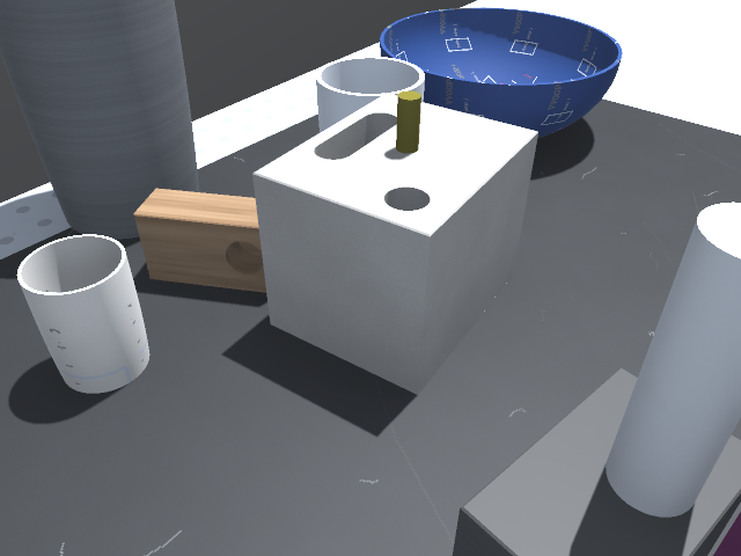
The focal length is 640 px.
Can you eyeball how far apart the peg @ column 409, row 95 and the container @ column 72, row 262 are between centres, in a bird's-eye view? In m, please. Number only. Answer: 0.12
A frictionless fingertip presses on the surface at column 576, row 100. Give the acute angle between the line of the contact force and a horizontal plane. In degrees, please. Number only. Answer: 12
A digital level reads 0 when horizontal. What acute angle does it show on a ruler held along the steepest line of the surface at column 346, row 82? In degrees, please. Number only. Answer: 89
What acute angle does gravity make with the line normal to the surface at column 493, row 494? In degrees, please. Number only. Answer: 0
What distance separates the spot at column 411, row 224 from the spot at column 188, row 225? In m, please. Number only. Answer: 0.11
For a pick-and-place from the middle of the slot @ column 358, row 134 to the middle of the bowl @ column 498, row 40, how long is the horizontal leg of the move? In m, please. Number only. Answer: 0.19
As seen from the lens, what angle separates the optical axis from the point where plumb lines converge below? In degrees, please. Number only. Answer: 52
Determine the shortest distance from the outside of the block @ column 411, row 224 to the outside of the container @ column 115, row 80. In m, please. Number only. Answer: 0.08
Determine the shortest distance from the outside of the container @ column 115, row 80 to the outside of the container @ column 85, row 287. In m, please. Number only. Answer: 0.07
